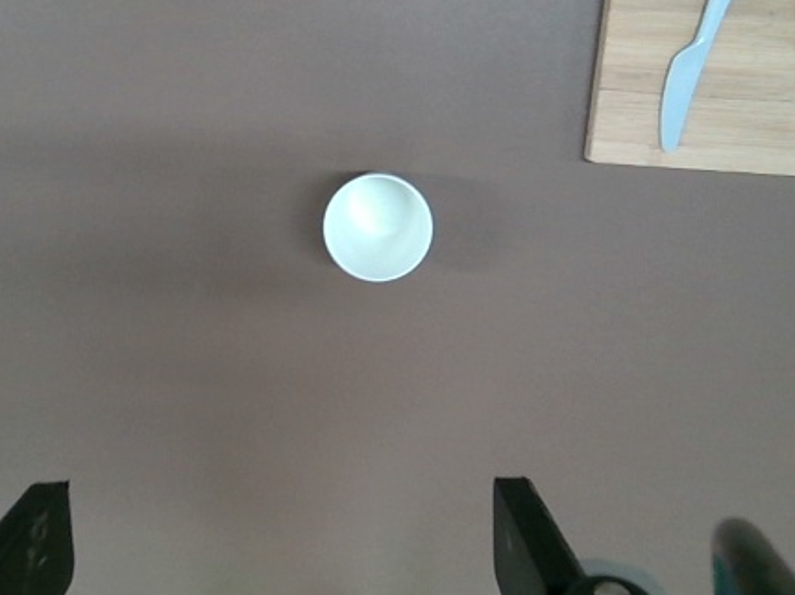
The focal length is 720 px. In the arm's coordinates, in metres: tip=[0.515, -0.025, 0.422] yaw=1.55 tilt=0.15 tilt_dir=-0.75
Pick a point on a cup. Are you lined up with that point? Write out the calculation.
Cup: at (376, 228)
Where the gripper would land: (361, 192)
Error right in the picture ≈ 0.012 m
Error up in the picture ≈ -0.025 m
Picture right, in the arm's axes = (cos(yaw), sin(yaw)) = (cos(1.55), sin(1.55)) = (0.021, 1.000)
Picture up, in the arm's axes = (-sin(yaw), cos(yaw)) = (-1.000, 0.021)
Move = error right * picture right + error up * picture up = 0.012 * (0.021, 1.000) + (-0.025) * (-1.000, 0.021) = (0.025, 0.011) m
Target = tip + move = (0.515, -0.025) + (0.025, 0.011) = (0.540, -0.014) m
Distance to move = sqrt(0.025^2 + 0.011^2) = 0.027 m
Lined up (within 0.02 m)? 0.027 >= 0.02, so no
